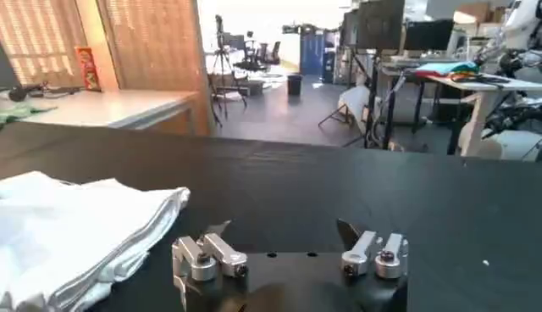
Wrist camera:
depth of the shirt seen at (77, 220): 0.336 m
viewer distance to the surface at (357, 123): 3.491 m
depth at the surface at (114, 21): 1.484 m
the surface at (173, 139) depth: 0.702 m
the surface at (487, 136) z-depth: 1.822 m
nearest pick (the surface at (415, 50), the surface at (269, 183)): The surface at (269, 183)
